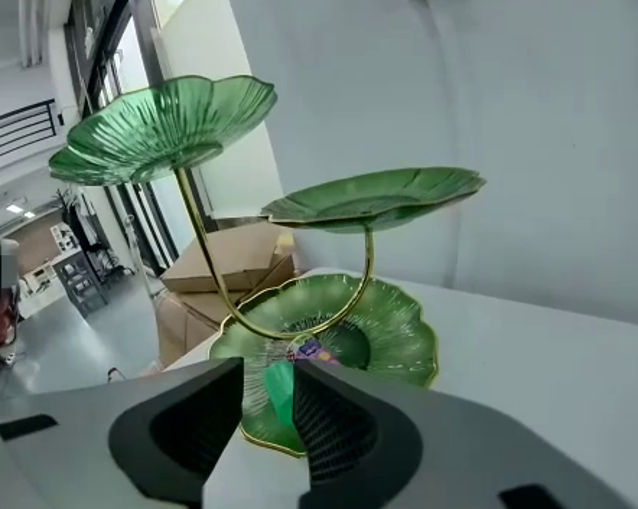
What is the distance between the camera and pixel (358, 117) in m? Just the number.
0.360
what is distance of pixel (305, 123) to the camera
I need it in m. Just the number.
0.399
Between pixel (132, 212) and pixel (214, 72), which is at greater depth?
pixel (132, 212)
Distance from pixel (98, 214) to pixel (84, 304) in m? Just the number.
1.480
